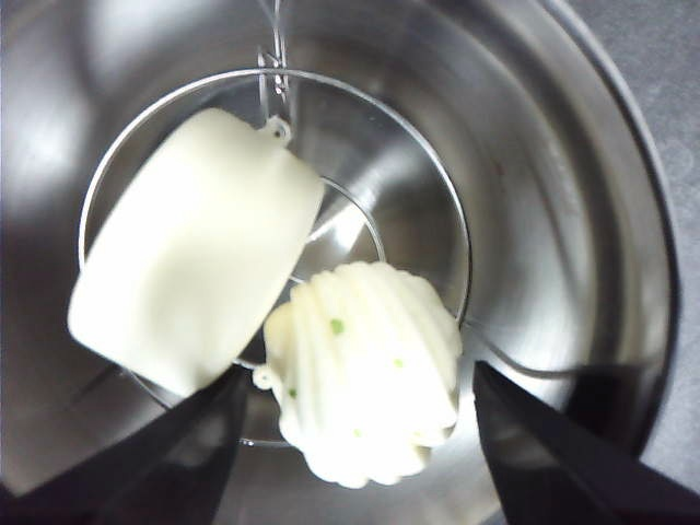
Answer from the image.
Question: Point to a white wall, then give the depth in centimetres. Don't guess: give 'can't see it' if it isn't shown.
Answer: can't see it

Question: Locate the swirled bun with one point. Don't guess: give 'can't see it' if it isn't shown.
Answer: <368, 372>

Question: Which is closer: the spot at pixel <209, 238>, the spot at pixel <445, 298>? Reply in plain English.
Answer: Between the spot at pixel <209, 238> and the spot at pixel <445, 298>, the one closer to the camera is the spot at pixel <209, 238>.

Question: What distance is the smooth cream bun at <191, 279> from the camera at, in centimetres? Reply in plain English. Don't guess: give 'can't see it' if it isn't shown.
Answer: The estimated depth of the smooth cream bun at <191, 279> from the camera is 10.0 cm.

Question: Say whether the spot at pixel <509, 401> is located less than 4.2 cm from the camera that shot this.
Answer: no

